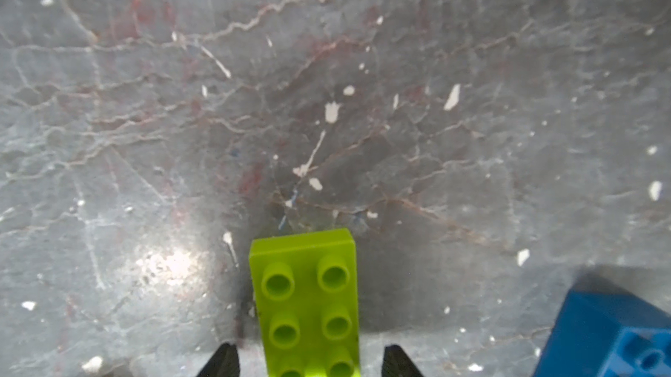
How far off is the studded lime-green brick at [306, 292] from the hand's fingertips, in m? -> 0.028
